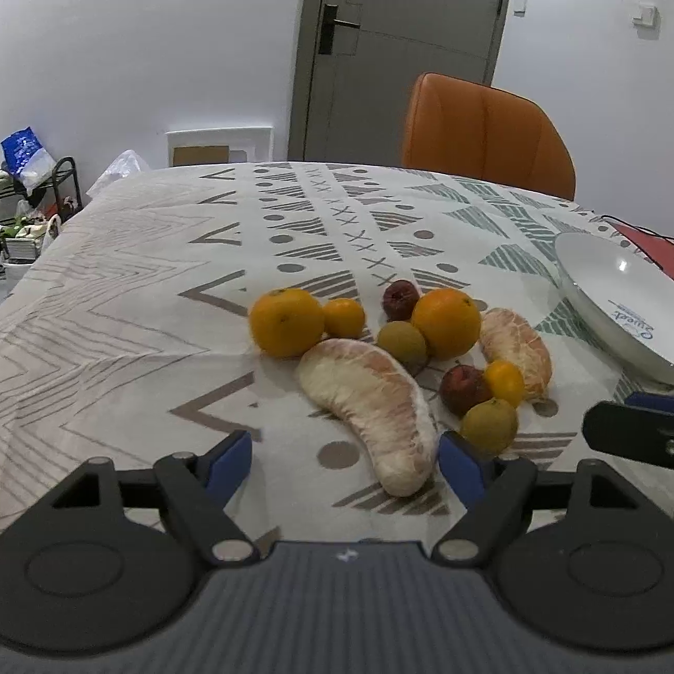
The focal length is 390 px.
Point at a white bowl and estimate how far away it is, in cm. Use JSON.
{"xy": [636, 310], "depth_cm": 29.9}
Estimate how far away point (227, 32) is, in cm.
109.4
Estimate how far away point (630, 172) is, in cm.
82.5
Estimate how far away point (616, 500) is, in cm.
7.0
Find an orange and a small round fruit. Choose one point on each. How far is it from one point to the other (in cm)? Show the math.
Orange: pixel (285, 319), depth ≈ 18.8 cm
Small round fruit: pixel (490, 424), depth ≈ 16.5 cm
Difference in the image plane ≈ 10.7 cm
Depth difference = 18.8 - 16.5 = 2.3 cm
Total distance = sqrt(difference in the image plane^2 + depth difference^2) = sqrt(10.7^2 + 2.3^2) = 10.9 cm
